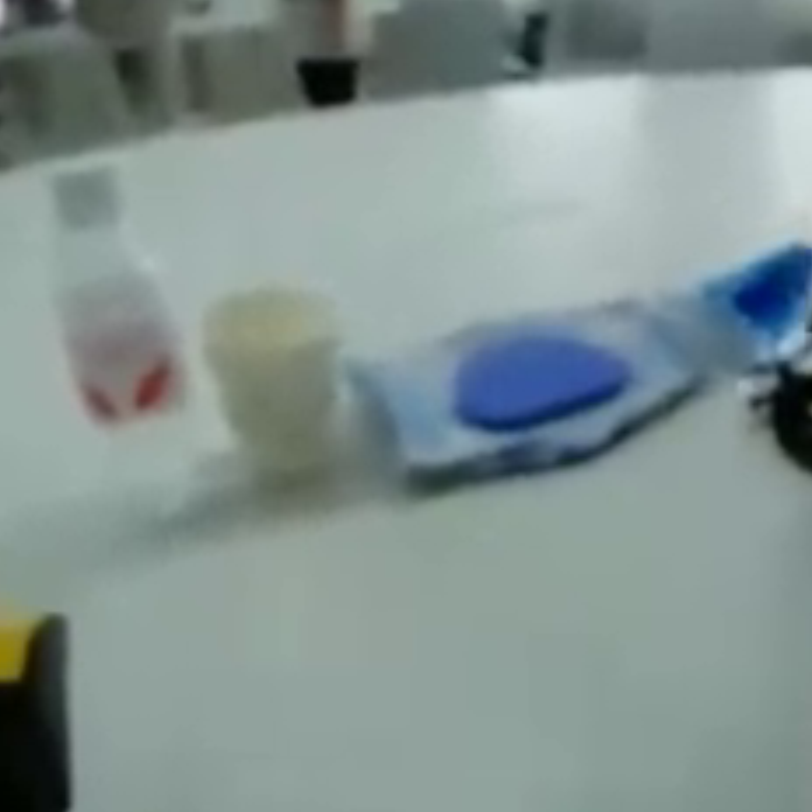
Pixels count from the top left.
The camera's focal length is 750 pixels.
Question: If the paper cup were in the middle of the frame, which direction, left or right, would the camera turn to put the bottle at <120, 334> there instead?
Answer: left

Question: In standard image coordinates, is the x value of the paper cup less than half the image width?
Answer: yes

